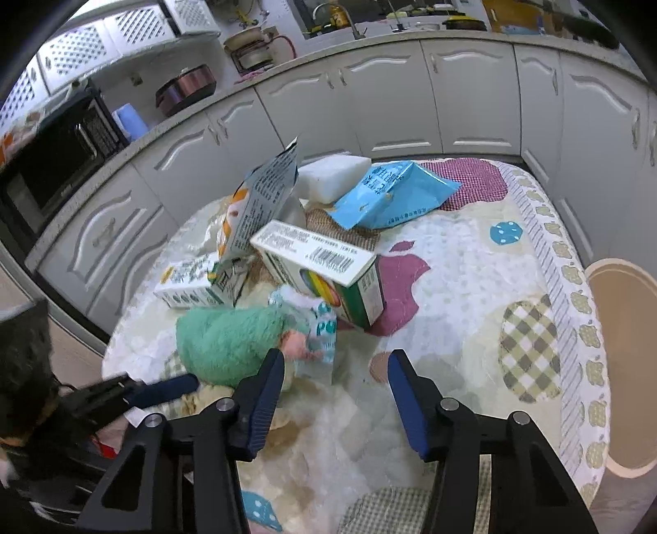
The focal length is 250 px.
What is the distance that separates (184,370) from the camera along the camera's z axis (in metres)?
0.204

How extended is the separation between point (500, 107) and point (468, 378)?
1.390 metres

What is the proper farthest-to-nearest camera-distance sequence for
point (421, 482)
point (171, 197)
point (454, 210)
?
point (171, 197) > point (454, 210) > point (421, 482)

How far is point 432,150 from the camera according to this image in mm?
1146

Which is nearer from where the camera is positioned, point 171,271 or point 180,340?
point 180,340

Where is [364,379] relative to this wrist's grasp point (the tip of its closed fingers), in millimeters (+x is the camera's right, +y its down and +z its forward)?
(19, 17, 20)

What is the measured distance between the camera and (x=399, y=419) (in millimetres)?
127

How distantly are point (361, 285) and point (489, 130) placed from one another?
1.394 m

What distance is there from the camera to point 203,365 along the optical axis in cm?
14.3

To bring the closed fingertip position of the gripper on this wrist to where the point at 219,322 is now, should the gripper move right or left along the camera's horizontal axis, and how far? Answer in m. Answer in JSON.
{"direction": "left", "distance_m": 0.072}

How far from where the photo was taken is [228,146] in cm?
96.2

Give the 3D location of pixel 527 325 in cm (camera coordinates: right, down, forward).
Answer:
(12.7, 2.1, 12.7)

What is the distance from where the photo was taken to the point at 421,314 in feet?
0.534

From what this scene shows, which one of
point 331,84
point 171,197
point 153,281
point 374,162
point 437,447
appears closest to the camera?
point 437,447

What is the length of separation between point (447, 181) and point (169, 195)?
0.905m

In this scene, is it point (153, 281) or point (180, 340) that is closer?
point (180, 340)

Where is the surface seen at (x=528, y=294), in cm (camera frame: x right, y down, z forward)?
(13.8, 0.1, 13.9)

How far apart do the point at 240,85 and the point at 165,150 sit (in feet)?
2.037

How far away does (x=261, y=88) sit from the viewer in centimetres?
103.4

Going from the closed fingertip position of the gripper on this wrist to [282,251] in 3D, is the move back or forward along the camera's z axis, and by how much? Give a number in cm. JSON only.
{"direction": "forward", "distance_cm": 4.1}

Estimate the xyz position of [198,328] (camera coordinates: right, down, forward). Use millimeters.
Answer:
(-95, 25, 163)

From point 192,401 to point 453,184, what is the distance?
0.280m

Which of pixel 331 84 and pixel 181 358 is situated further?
pixel 331 84

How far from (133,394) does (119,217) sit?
73.8 cm

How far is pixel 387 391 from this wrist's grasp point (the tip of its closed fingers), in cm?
4.0

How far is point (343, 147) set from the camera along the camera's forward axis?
1.281 meters

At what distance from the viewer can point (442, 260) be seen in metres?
0.183
